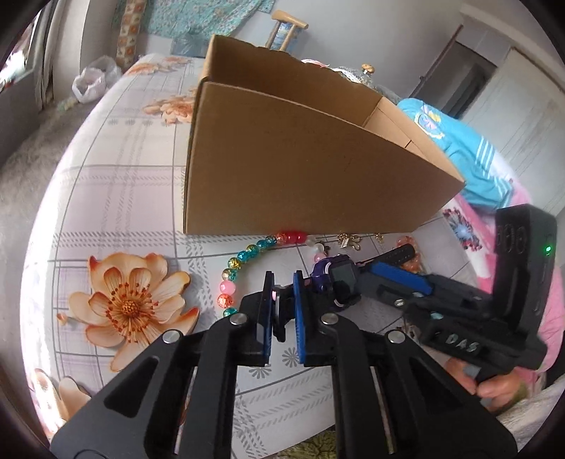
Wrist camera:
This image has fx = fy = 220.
the depth at the spot at (463, 155)? I need it in cm. Digits only. 52.8
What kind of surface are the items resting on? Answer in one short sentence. They are on a table with a light covering printed with flowers.
So how far away from us is pixel (454, 282) in this picture? I need it in cm. Digits only. 14.5
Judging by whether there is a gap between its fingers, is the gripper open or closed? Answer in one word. Open
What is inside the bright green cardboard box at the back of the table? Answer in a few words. The box is brown, not green.
